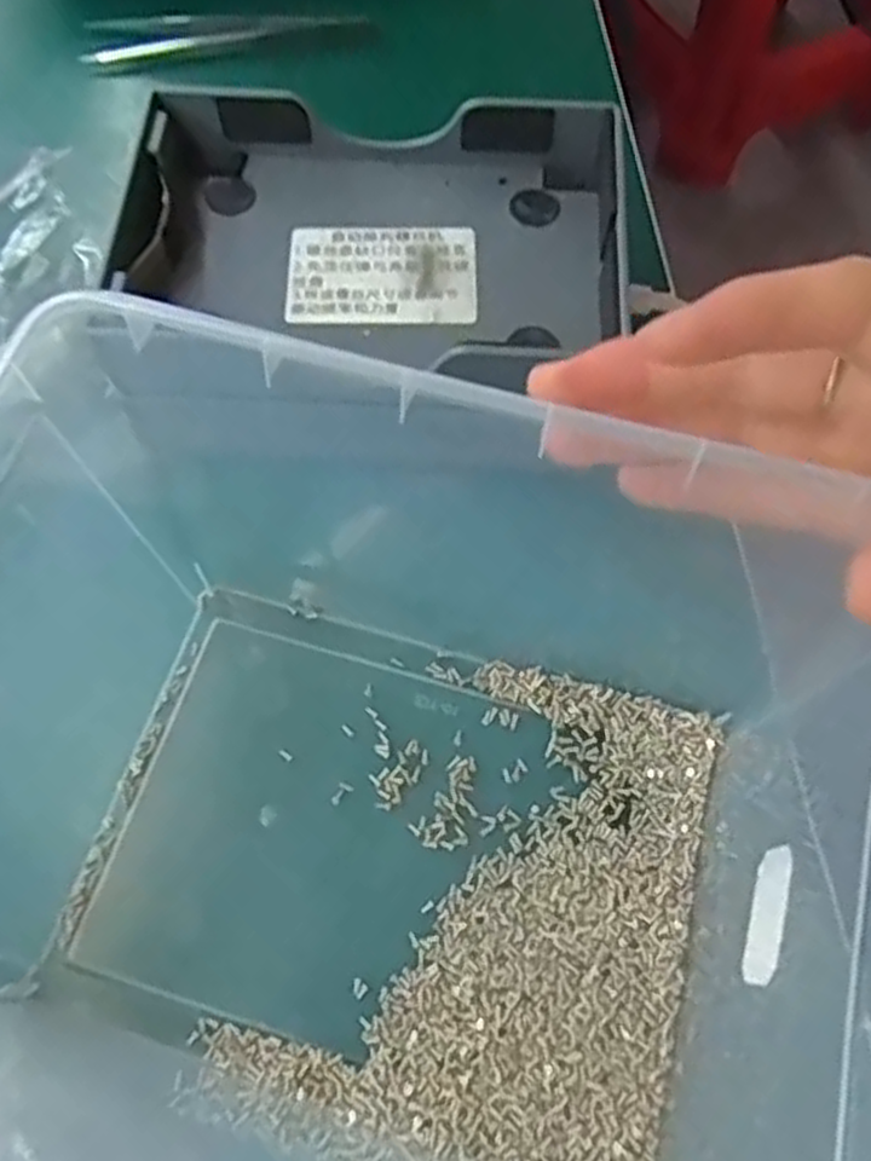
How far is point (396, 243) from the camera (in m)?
0.281
